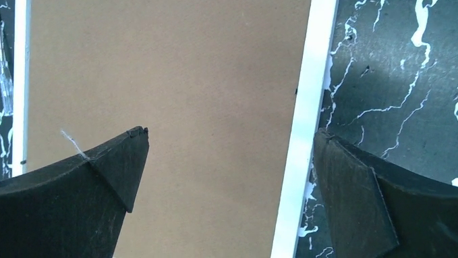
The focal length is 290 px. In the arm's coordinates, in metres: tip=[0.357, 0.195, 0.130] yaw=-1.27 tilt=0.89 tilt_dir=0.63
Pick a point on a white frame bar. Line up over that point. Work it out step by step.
White frame bar: at (294, 171)
Going straight down, the gripper lands at: (276, 115)
Gap right in the picture ≈ 0.015 m
Gap up in the picture ≈ -0.046 m
Picture right, in the arm's axes = (cos(yaw), sin(yaw)) = (cos(-1.27), sin(-1.27)) = (0.296, -0.955)
Picture up, in the arm's axes = (-sin(yaw), cos(yaw)) = (0.955, 0.296)
Move = gap right × picture right + gap up × picture up = 0.015 × (0.296, -0.955) + (-0.046) × (0.955, 0.296) = (-0.039, -0.028) m
Target = tip + move = (0.357, 0.195) + (-0.039, -0.028) = (0.318, 0.167) m
Length of the move = √((-0.039)² + (-0.028)²) = 0.048 m
Lined up before the move (within 0.02 m)? 0.048 ≥ 0.02, so no
